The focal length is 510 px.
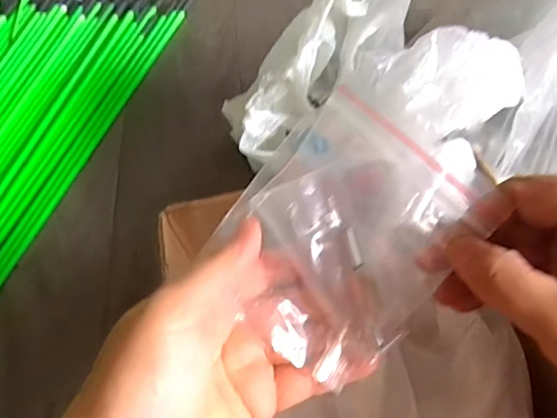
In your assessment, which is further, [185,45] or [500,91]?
[185,45]

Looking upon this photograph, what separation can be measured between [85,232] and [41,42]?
11.29 inches

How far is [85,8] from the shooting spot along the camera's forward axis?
0.64 metres

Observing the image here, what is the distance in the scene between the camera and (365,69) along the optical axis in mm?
389

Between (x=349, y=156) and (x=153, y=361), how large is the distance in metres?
0.12

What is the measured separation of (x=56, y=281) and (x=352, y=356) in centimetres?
29.7

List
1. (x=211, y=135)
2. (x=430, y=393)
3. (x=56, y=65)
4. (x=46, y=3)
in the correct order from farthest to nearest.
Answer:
(x=46, y=3) → (x=56, y=65) → (x=211, y=135) → (x=430, y=393)

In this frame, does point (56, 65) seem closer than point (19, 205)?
No

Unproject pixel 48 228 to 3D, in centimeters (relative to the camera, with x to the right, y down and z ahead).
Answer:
(-20.5, 1.7, 46.6)

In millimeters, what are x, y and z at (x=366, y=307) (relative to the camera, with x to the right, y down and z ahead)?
(40, 44, 229)

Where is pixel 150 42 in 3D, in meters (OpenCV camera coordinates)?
(-0.148, -0.192, 0.598)

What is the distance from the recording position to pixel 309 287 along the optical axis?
23.5 centimetres

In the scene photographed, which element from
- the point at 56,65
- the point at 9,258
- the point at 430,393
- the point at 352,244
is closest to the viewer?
the point at 352,244

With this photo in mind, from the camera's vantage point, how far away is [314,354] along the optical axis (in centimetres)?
23.3

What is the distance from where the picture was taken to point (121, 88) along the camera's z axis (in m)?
0.56

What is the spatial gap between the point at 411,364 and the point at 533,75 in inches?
7.88

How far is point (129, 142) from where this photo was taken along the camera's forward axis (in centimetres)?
51.2

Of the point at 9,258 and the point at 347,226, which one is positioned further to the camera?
the point at 9,258

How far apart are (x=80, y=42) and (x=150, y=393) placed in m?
0.53

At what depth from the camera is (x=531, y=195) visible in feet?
0.64

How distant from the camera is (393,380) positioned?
314 millimetres

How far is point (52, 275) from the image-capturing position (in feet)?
1.43

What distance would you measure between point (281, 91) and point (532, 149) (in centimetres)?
18.1
